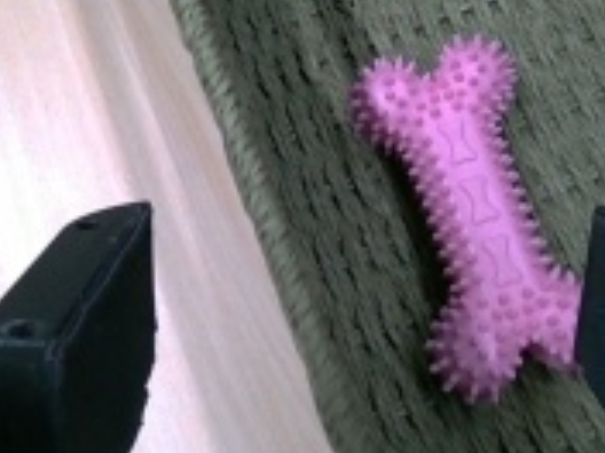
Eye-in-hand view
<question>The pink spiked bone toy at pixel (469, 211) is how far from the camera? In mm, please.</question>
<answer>234</answer>
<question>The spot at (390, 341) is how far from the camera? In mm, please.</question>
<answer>255</answer>
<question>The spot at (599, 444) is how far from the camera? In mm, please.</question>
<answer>241</answer>
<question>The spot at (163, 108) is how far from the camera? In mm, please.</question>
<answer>287</answer>
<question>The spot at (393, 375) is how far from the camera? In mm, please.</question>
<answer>252</answer>
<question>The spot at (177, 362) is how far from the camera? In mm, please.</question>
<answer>263</answer>
